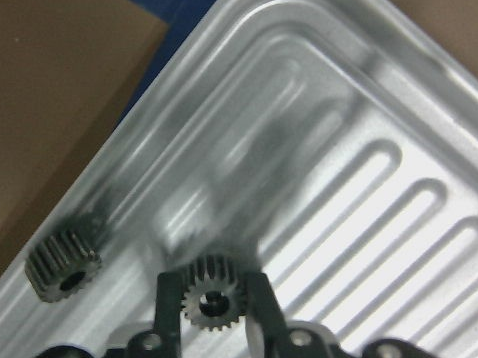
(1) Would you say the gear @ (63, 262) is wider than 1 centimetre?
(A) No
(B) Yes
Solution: (B)
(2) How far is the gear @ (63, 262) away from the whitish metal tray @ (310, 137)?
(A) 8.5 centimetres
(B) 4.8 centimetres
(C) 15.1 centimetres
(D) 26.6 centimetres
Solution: (A)
